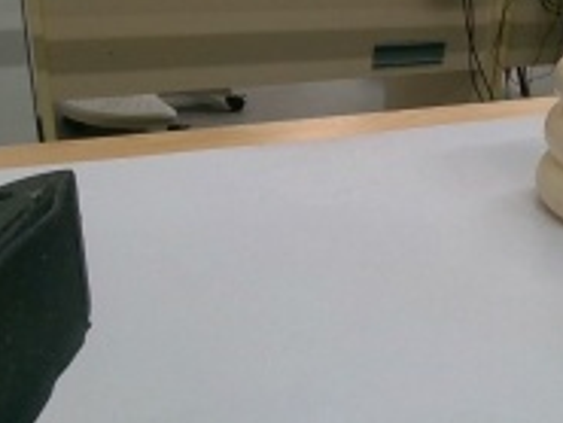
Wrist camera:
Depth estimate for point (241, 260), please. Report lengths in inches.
Depth: 13.9 in.
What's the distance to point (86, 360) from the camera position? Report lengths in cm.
Maybe 28.1 cm.
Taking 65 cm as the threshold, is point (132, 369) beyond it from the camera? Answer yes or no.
no
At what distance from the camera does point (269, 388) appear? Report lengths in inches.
10.6 in.
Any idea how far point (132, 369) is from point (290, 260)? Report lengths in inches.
Best guess: 4.2 in.
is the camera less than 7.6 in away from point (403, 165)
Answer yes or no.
no
